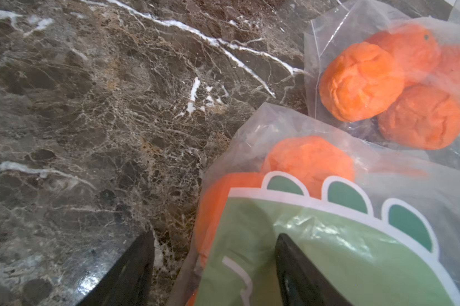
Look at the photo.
Along the approach direction, how far must the gripper still advance to reach the marble at pixel (91,118)? Answer in inches.
Answer:
3 in.
What two moves in the plane perpendicular to the gripper's axis would put the TCP in line with the marble at pixel (91,118)? Answer in inches.
Answer:
Left by 4 in and up by 1 in.
